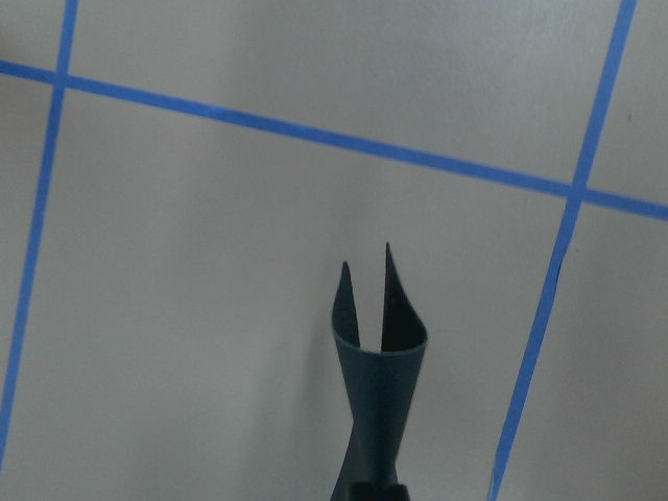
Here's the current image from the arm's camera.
What's the straight distance from the surface at (293, 68) over to the surface at (233, 106)? I need it in centimeters. Just the number. -> 5.3
distance from camera to the surface at (484, 430)? I need it in centimeters. Just the number. -> 37.0
depth of the surface at (74, 55)
I need it in centimeters. Just the number. -> 37.0
quick q: the surface at (278, 133) under 17 cm from the cam? (yes/no) -> no
